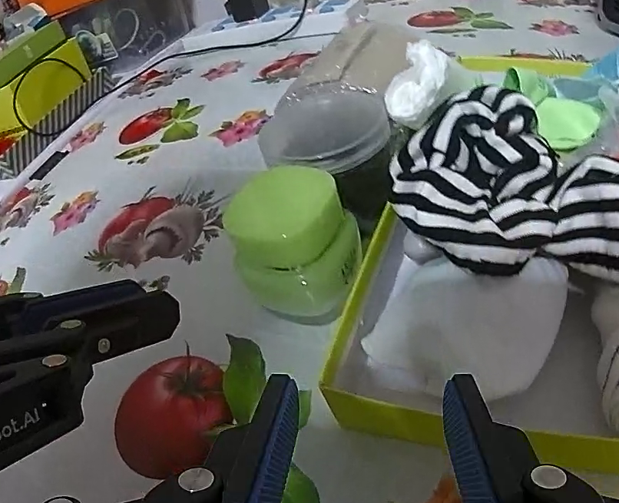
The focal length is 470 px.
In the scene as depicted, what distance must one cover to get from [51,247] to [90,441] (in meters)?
0.206

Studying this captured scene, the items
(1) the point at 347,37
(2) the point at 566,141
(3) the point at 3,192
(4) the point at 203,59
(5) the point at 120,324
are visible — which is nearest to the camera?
(5) the point at 120,324

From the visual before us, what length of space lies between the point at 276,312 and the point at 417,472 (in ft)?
0.360

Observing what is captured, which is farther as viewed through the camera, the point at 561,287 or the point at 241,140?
the point at 241,140

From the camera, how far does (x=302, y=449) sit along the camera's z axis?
18.2 centimetres

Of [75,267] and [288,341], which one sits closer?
[288,341]

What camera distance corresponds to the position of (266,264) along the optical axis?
0.656 feet

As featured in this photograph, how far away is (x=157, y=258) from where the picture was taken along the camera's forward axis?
301 mm

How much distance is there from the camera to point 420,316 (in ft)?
0.539

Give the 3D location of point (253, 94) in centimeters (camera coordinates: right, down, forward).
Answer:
(-5.8, -15.4, 44.7)

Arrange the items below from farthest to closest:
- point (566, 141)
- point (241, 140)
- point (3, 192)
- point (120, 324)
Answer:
point (3, 192) → point (241, 140) → point (566, 141) → point (120, 324)

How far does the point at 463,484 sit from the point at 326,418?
10.6 centimetres

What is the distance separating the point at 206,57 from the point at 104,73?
0.567 ft

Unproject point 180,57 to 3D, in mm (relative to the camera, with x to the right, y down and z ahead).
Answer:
(-197, -285, 640)

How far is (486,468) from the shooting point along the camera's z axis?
77mm

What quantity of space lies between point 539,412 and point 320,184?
13.1 cm

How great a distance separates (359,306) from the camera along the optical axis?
0.627 feet

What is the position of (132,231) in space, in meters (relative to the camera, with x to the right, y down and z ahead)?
(-0.131, -0.015, 0.332)

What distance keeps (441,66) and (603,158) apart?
85 mm

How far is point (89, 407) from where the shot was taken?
0.227 meters

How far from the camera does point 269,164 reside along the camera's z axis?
23.7 centimetres

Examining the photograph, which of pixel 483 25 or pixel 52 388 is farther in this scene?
pixel 483 25

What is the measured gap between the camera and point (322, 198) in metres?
0.197
